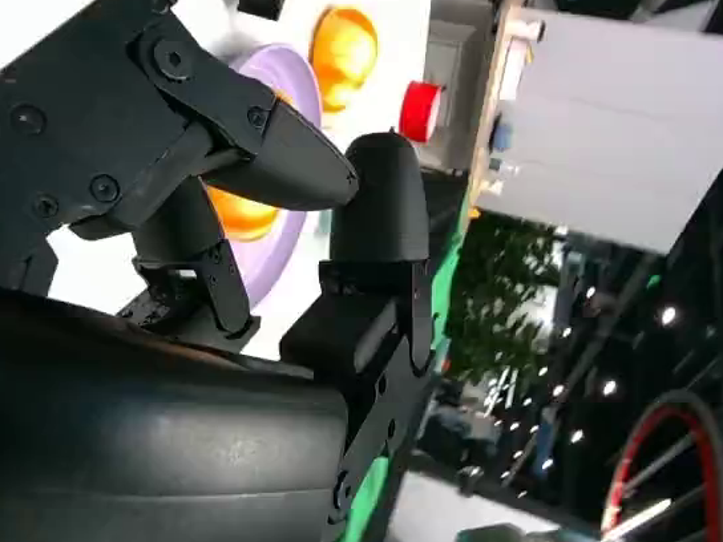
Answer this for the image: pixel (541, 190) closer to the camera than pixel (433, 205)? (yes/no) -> no
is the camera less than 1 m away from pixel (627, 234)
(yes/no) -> no
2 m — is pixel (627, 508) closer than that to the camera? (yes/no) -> no
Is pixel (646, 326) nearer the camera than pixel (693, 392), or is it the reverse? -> pixel (693, 392)
